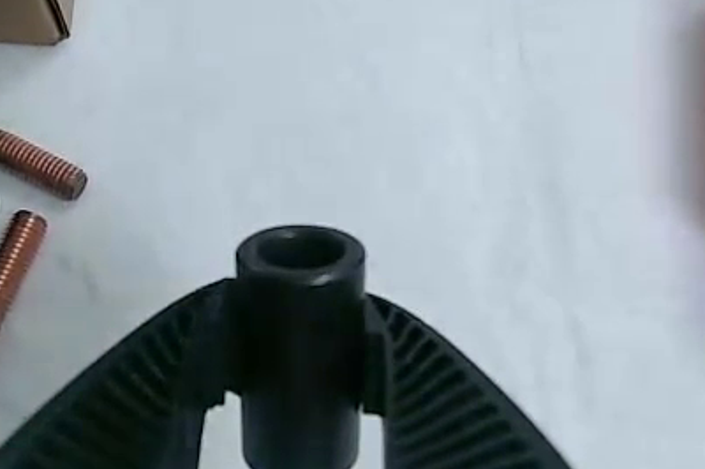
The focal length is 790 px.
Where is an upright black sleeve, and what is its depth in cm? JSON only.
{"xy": [300, 379], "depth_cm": 12.5}
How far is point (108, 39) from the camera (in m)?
0.23
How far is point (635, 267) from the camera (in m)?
0.22
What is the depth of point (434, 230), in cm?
21.9
